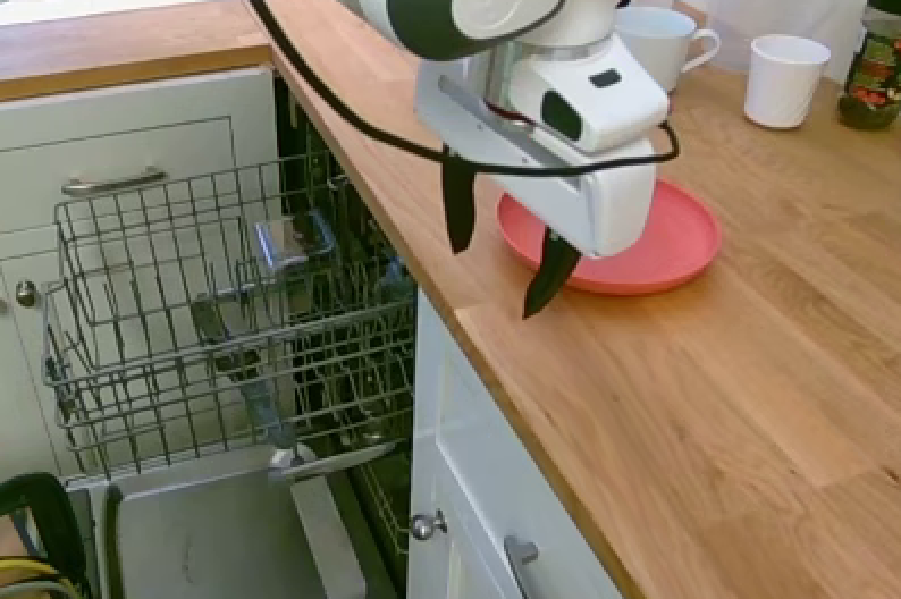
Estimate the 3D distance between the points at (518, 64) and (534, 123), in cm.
5.0
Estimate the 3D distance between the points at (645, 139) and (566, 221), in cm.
7.3
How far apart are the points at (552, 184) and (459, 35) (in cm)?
15.9
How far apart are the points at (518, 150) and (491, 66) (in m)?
0.07
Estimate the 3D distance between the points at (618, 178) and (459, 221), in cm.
18.6
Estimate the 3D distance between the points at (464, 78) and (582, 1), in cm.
12.5
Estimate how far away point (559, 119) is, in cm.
51.3
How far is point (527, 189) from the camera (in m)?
0.58
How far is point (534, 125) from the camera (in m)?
0.56
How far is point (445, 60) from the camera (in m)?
0.46
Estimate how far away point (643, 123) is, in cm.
50.7
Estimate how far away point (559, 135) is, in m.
0.53
